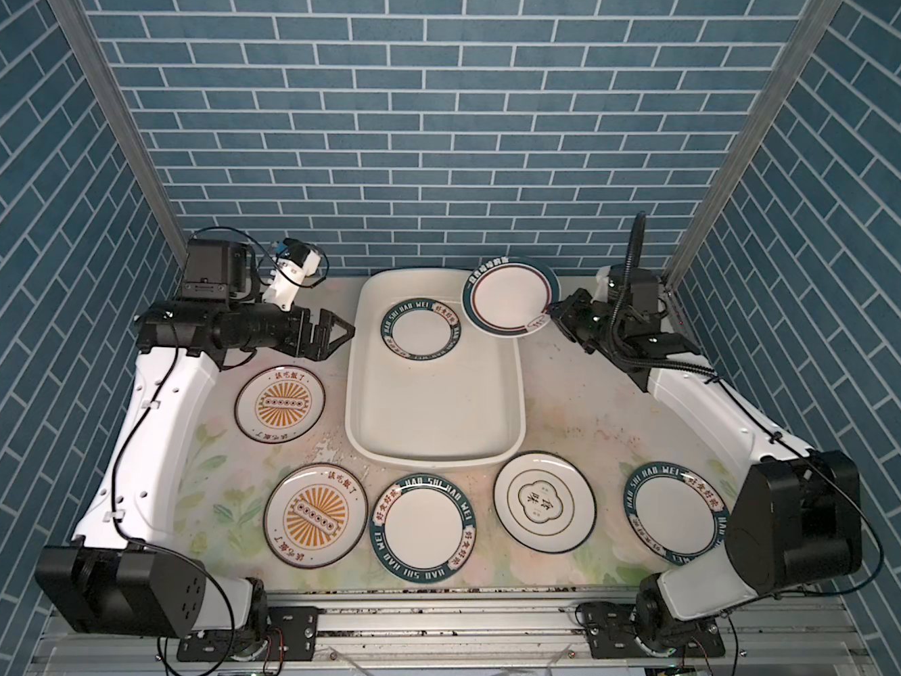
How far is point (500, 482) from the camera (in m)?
0.890
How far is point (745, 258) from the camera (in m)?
1.002
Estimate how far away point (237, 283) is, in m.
0.586
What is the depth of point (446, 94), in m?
0.914
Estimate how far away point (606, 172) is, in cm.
104.9
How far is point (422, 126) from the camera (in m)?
0.967
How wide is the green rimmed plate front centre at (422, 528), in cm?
17.9
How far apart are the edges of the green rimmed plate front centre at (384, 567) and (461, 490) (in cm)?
18.0
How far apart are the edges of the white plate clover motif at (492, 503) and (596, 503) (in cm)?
18.2
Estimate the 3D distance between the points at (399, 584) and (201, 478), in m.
0.410
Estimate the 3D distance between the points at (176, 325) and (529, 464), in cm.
66.5
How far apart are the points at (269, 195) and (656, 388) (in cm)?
85.4
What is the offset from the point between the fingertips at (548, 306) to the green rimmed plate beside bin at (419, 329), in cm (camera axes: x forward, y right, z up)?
23.7, -22.8, -4.2
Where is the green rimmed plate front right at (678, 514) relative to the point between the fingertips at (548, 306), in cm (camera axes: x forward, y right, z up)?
-1.3, 22.4, -36.4
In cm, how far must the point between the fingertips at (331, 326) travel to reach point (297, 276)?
10.9
